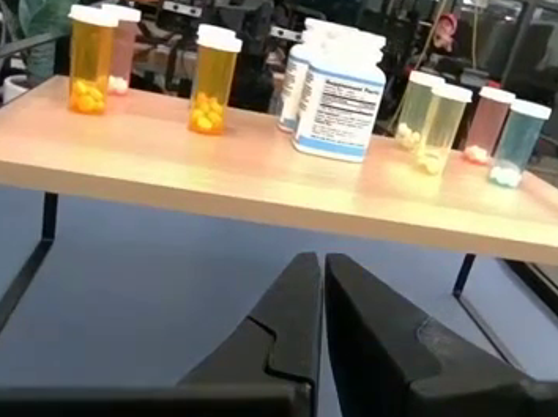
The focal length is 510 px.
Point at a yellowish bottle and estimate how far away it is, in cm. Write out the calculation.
Location: (95, 24)
Edges: (70, 57), (109, 63)
Apparent size = sqrt((109 - 70)**2 + (63 - 57)**2) = 39 px
True size ~ 2.3 cm
Depth = focal length * true size / apparent size = 510 * 2.3 / 39 = 30.1 cm
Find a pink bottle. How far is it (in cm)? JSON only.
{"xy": [495, 99], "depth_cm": 40.6}
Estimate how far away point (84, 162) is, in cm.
23.1
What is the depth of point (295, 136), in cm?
33.0
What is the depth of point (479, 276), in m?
0.576
